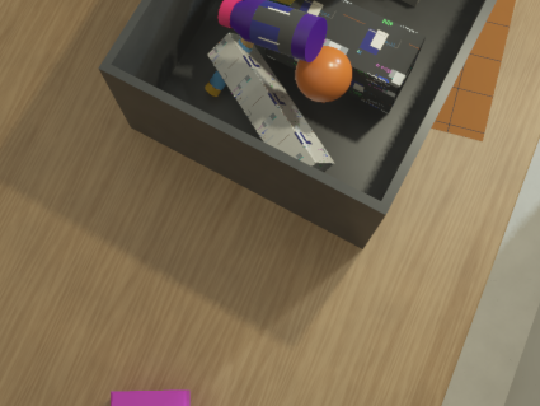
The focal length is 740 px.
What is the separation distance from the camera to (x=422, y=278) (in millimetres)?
811

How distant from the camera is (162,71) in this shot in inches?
32.74

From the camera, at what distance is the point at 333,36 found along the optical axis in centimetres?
76.8

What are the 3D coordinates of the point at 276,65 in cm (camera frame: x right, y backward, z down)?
(0.7, -86.7, -16.2)

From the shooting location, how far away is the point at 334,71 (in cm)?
72.1

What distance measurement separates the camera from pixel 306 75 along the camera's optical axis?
0.73m

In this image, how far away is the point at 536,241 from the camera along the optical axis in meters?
1.69

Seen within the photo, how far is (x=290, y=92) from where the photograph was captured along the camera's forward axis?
859 mm

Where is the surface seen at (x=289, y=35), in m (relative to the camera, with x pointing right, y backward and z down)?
(0.018, -0.693, -0.159)

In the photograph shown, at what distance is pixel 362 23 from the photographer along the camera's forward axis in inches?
30.23

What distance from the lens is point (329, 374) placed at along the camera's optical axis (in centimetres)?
78.7

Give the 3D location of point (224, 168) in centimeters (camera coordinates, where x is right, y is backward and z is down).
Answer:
(-5.0, -80.2, -3.8)

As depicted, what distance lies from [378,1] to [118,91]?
0.35 metres
